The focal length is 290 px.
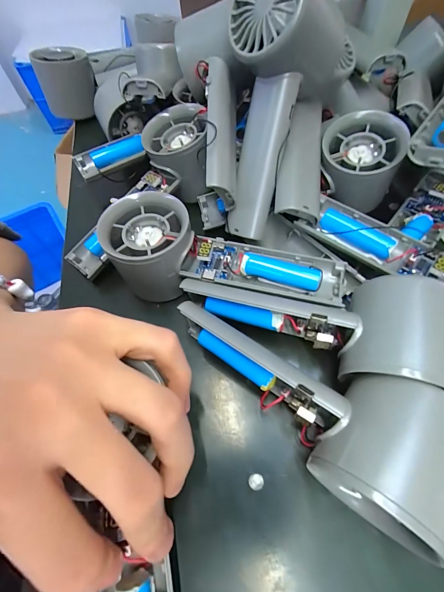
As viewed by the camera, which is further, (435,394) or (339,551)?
(339,551)

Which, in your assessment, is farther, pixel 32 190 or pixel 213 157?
pixel 32 190

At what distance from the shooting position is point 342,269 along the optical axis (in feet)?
0.611

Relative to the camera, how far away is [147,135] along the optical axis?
0.765 feet

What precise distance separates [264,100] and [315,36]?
0.043 m

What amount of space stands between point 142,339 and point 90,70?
35.4 centimetres

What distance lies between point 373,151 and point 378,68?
0.078 meters

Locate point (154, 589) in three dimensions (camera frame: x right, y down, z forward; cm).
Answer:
(-2.9, 12.8, 12.7)

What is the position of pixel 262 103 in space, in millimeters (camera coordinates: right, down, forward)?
(28, -131, 196)

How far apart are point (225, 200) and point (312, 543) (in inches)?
8.40

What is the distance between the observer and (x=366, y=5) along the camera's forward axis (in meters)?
0.269

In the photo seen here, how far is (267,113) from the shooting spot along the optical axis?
195mm

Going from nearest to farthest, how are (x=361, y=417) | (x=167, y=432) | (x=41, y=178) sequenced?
(x=167, y=432)
(x=361, y=417)
(x=41, y=178)

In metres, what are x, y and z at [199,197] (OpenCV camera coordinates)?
(-0.019, -0.085, 0.248)

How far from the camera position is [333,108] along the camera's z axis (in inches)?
9.76

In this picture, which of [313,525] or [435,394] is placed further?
[313,525]

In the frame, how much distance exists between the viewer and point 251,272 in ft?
0.614

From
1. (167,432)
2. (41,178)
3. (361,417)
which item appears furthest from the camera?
(41,178)

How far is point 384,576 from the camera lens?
0.139 metres

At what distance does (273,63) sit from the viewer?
175 millimetres

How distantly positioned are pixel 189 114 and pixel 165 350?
20.3 cm

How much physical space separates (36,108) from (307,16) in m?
2.005

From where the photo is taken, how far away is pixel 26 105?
1.617 m
